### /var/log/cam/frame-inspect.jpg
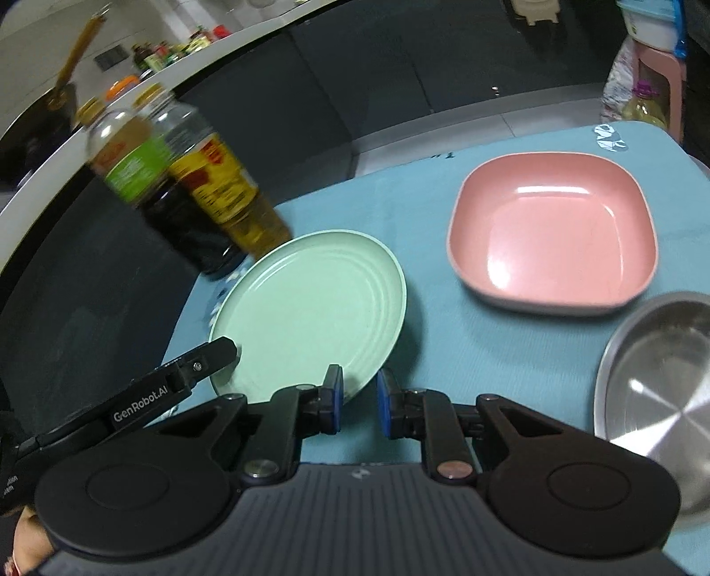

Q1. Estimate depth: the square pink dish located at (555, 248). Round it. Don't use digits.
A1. Nineteen centimetres

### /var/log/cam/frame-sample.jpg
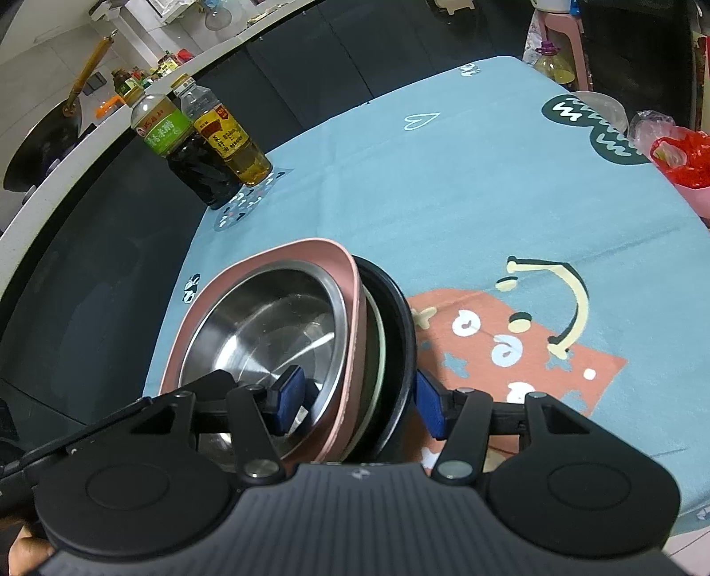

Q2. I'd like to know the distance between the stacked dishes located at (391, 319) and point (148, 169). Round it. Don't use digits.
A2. Sixty-six centimetres

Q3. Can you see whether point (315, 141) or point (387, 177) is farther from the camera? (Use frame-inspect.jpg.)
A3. Point (315, 141)

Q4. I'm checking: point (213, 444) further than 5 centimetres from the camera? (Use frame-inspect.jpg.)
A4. Yep

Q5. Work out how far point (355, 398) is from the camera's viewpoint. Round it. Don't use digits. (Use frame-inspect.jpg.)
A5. Twenty centimetres

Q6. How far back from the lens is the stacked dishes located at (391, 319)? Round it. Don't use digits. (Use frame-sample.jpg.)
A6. Fifteen centimetres

